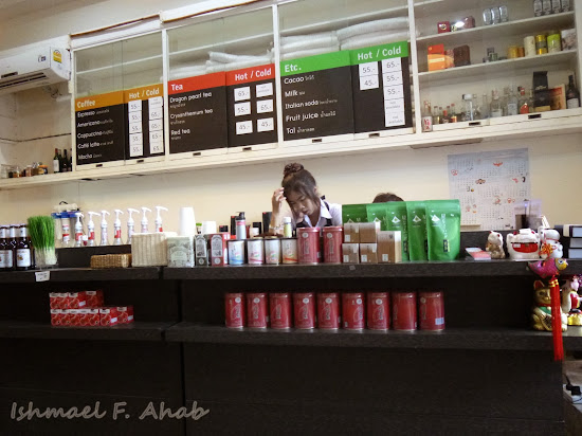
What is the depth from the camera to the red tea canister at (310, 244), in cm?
169.9
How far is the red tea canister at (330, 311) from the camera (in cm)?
163.6
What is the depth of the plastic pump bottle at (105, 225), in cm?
278.5
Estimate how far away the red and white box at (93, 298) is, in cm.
207.8
